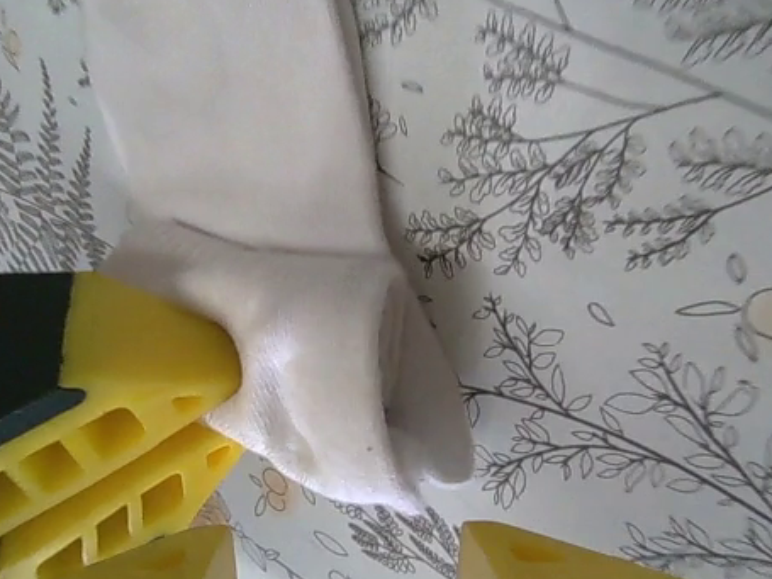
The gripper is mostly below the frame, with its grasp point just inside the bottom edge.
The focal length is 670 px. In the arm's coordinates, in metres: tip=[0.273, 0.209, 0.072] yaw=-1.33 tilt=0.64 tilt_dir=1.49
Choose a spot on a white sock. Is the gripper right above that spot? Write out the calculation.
White sock: at (226, 60)
Going straight down, the gripper lands at: (505, 410)
Offset right in the picture ≈ -0.063 m
Offset up in the picture ≈ 0.073 m
Picture right, in the arm's axes = (cos(yaw), sin(yaw)) = (cos(-1.33), sin(-1.33)) = (0.238, -0.971)
Picture up, in the arm's axes = (-sin(yaw), cos(yaw)) = (0.971, 0.238)
Move = offset right × picture right + offset up × picture up = -0.063 × (0.238, -0.971) + 0.073 × (0.971, 0.238) = (0.056, 0.079) m
Target = tip + move = (0.273, 0.209) + (0.056, 0.079) = (0.329, 0.288) m
Length of the move = √(0.056² + 0.079²) = 0.097 m
Lined up (within 0.02 m)? 0.097 ≥ 0.02, so no
